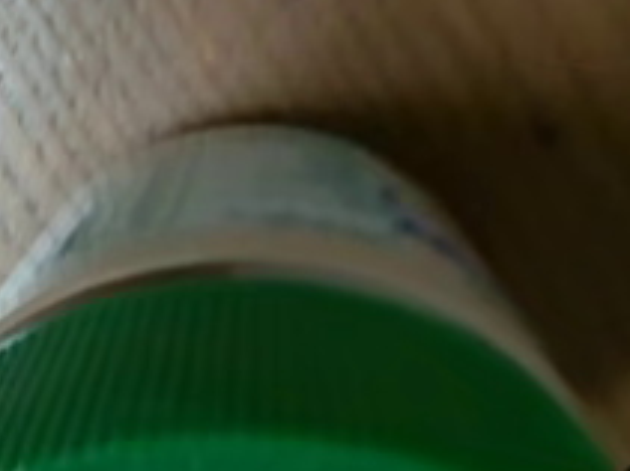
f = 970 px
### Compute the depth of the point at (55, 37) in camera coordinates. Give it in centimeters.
About 12.6 centimeters

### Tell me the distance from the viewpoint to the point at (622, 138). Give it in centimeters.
About 13.4 centimeters

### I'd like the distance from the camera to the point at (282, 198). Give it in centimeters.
About 9.9 centimeters

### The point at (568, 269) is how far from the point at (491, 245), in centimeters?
About 1.1 centimeters

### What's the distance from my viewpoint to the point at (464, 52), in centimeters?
About 12.9 centimeters

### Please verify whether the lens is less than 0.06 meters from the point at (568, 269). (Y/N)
N

